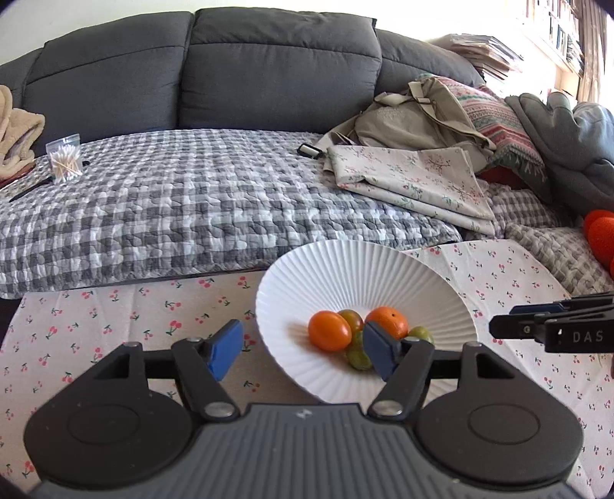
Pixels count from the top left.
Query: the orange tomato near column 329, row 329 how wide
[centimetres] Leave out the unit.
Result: 4
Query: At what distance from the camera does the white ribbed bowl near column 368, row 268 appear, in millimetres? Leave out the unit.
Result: 321
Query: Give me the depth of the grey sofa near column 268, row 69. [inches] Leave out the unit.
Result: 26
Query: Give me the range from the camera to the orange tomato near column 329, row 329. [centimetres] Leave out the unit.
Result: 23
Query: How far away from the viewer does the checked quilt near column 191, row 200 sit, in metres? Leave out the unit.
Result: 0.34
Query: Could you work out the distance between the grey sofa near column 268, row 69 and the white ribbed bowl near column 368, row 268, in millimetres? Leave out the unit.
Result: 655
